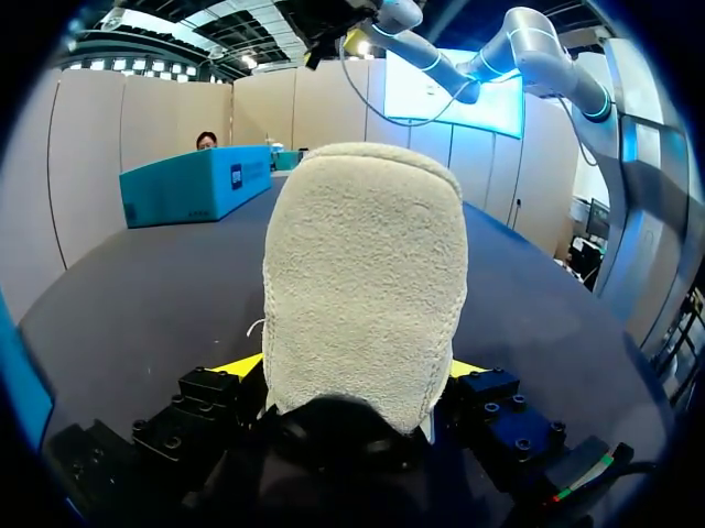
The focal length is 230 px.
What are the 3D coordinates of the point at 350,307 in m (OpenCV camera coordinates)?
(0.000, 0.011, 0.065)

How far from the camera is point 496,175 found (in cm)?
181.4

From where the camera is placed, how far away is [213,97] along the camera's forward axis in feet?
5.754

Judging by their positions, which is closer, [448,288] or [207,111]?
[448,288]

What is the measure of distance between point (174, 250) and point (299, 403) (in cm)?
32.6

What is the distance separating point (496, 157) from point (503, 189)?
13.04 inches

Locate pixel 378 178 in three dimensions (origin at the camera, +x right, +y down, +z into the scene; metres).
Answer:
(0.008, -0.025, 0.060)

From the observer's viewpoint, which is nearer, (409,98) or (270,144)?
(409,98)

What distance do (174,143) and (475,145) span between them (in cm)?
294.9

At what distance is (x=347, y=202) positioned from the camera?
6.2 cm

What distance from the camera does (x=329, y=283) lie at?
65 millimetres

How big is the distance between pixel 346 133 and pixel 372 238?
234.1 cm

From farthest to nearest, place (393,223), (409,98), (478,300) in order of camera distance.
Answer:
(409,98)
(478,300)
(393,223)

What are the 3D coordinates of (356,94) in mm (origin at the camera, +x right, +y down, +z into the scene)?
(58, -1700, 1786)

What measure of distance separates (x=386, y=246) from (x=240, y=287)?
18.7 cm

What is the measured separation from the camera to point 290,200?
6.4cm

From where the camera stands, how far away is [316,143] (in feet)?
6.899

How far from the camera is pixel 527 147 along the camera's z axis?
1583 mm

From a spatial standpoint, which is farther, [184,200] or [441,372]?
[184,200]

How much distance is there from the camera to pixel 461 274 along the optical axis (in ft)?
0.213

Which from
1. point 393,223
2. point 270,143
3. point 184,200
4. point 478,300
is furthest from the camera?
point 270,143

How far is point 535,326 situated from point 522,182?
7.922ft

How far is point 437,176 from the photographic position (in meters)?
0.061
